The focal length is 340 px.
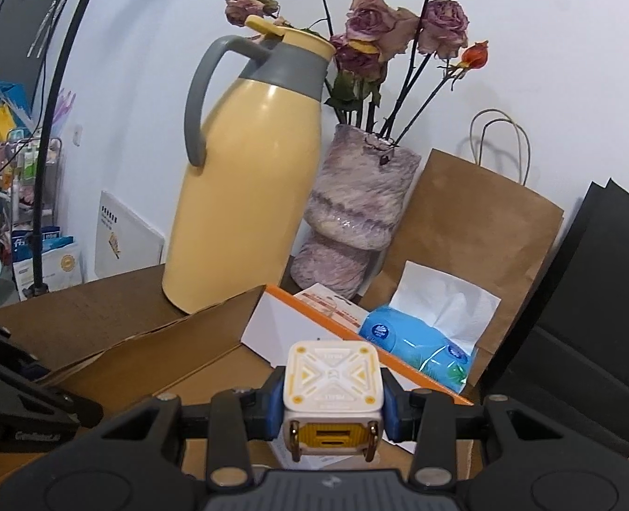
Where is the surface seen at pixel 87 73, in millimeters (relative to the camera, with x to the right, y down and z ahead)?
(-981, -815, 1105)

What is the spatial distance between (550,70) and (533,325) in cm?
37.9

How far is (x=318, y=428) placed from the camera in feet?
0.342

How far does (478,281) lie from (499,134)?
0.733 feet

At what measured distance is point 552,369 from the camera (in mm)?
332

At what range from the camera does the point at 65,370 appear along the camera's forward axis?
0.520 feet

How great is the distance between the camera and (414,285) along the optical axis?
1.401ft

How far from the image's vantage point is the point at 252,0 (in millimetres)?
430

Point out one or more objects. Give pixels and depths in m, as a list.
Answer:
- black bag (612,306): 0.294 m
- brown paper bag (481,232): 0.419 m

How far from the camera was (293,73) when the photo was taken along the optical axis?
0.303 m

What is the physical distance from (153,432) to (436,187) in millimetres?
470

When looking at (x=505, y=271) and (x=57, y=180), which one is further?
(x=57, y=180)

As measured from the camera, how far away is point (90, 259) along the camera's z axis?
46.17 inches

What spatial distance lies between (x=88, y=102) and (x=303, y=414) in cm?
151.8

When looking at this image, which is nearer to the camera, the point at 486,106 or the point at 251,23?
the point at 251,23

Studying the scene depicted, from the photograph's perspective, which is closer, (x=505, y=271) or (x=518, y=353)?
(x=518, y=353)

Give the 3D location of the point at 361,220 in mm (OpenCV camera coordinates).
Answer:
(61, -47, 451)

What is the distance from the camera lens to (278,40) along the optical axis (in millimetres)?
291
